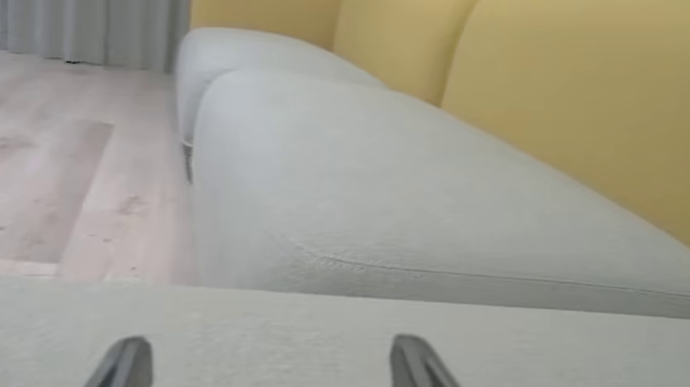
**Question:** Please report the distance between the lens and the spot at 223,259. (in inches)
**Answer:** Close to 27.4 inches.

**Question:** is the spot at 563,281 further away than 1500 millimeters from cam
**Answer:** No

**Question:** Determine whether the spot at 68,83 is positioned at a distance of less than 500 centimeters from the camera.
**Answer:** Yes

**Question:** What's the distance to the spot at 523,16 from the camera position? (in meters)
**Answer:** It's roughly 1.399 meters from the lens.

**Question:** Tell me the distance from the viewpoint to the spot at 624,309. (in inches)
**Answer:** I'd say 25.5 inches.

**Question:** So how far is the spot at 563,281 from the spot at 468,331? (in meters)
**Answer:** About 0.291 meters, straight-line.

